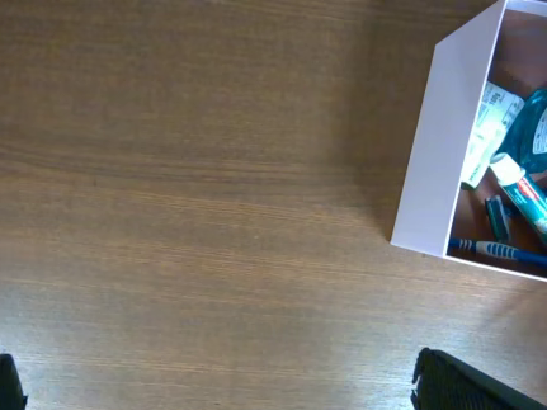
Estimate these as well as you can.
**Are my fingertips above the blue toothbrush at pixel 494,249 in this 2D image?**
no

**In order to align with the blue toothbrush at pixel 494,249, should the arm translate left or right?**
right

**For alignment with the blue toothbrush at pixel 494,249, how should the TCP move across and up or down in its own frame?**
right by 24.6 cm, down by 10.8 cm

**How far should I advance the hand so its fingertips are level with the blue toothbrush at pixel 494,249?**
25.6 cm

